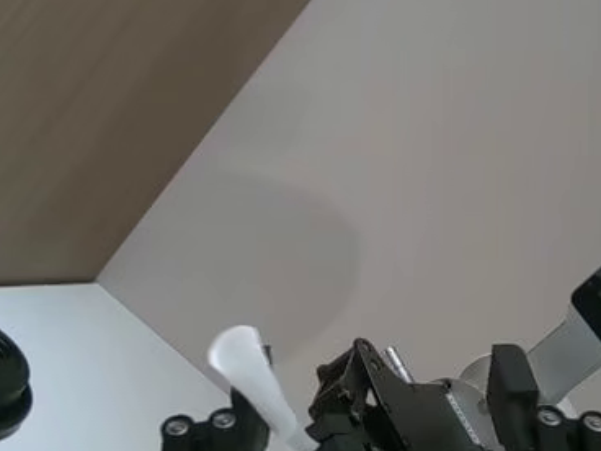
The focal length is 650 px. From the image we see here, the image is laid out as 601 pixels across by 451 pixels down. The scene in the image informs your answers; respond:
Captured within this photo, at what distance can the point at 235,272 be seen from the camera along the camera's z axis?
811mm

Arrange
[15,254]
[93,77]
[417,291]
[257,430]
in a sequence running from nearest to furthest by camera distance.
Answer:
[257,430] → [93,77] → [15,254] → [417,291]

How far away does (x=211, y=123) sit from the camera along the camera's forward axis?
2.680 ft

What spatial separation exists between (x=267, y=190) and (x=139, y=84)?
22.5 cm

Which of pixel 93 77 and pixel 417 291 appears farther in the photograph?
pixel 417 291

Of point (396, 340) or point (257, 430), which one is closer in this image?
point (257, 430)

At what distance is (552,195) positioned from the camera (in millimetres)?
702

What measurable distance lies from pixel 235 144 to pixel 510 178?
1.093 ft

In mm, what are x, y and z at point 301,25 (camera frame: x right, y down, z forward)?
(2, -240, 778)

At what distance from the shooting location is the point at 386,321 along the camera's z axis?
765mm

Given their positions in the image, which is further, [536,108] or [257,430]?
[536,108]

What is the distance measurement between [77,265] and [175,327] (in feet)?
0.464

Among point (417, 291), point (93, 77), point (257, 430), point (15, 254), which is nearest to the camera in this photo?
point (257, 430)

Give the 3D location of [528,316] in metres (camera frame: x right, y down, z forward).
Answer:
(0.263, 0.105, 0.718)

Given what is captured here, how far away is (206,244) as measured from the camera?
0.820 meters

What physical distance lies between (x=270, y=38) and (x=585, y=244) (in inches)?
17.13

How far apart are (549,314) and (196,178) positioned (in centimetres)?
45.6

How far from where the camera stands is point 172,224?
83.1 centimetres

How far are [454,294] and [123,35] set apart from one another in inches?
17.64

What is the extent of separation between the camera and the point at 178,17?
600 mm

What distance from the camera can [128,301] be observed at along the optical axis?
2.786 ft

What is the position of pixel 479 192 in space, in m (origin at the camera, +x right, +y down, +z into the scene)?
(0.207, -0.038, 0.727)

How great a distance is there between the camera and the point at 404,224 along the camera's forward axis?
754 millimetres
